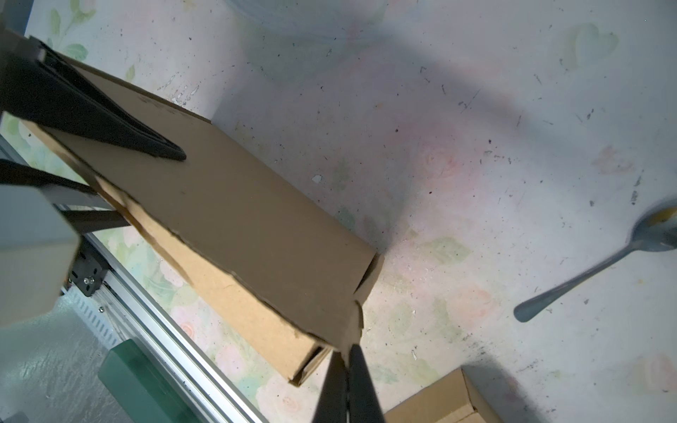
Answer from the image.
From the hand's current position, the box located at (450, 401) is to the right.
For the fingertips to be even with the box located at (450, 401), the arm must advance 7.5 centimeters.
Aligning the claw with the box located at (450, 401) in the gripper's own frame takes 10.8 centimeters right and 17.1 centimeters down.
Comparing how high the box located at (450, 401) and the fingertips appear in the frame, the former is lower.
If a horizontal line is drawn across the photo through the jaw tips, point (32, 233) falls above it.
